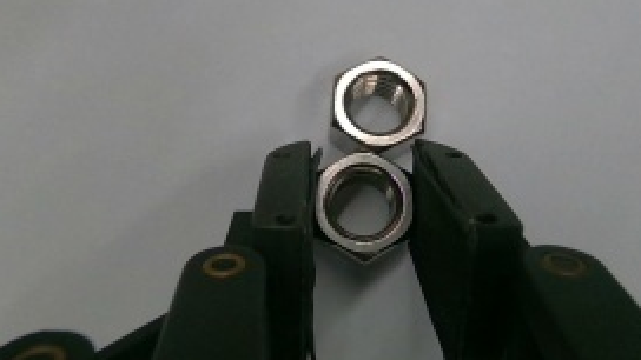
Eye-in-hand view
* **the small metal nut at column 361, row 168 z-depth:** 4 inches
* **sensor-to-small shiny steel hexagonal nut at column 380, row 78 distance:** 5 inches
